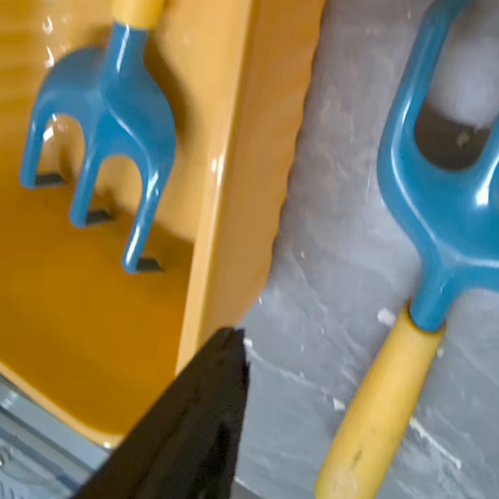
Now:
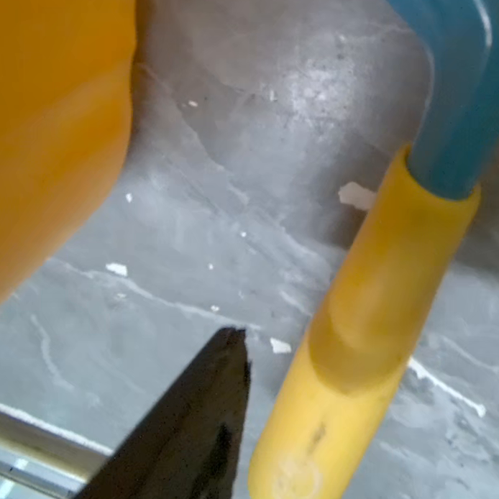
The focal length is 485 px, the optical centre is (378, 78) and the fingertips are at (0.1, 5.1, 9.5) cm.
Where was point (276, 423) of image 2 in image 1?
[333, 451]
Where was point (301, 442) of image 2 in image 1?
[347, 461]
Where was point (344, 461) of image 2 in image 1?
[372, 477]
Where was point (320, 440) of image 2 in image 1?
[358, 460]
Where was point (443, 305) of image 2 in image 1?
[432, 390]
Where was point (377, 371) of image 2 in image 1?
[391, 421]
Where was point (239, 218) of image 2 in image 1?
[321, 321]
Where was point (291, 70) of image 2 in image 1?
[355, 245]
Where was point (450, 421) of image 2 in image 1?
[440, 470]
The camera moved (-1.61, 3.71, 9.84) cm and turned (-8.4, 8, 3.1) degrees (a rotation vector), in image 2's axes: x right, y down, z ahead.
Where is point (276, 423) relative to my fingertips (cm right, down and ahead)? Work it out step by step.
Match in image 1: (333, 451)
Lens distortion: small, but non-square pixels can throw off triangulation
Estimated depth ≈ 11.0 cm
Right of the camera ≈ -2.3 cm
Down from the camera ≈ 7.3 cm
From the fingertips = (right, down, depth) − fingertips = (-2.3, 7.3, 11.0) − (0.1, 5.1, 9.5) = (-2.4, 2.2, 1.5) cm
Between the fingers? no
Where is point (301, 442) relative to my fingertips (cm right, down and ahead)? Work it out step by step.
Match in image 1: (347, 461)
Lens distortion: small, but non-square pixels can throw off triangulation
Estimated depth ≈ 10.6 cm
Right of the camera ≈ -1.7 cm
Down from the camera ≈ 7.4 cm
From the fingertips = (right, down, depth) − fingertips = (-1.7, 7.4, 10.6) − (0.1, 5.1, 9.5) = (-1.8, 2.3, 1.1) cm
Between the fingers? no
